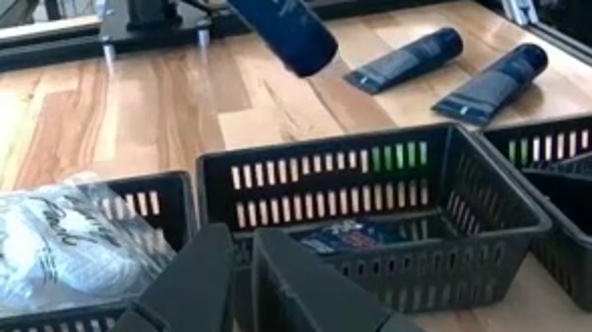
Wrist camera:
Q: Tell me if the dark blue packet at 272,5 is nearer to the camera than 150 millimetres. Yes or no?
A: No.
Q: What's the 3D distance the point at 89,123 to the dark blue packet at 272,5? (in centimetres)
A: 30.1 centimetres or so.
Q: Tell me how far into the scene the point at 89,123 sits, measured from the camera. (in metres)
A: Roughly 0.569 metres.
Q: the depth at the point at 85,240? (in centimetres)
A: The depth is 29.9 centimetres.
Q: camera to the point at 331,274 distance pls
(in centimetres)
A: Estimated at 8.7 centimetres.
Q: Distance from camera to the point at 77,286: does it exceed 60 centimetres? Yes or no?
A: No.
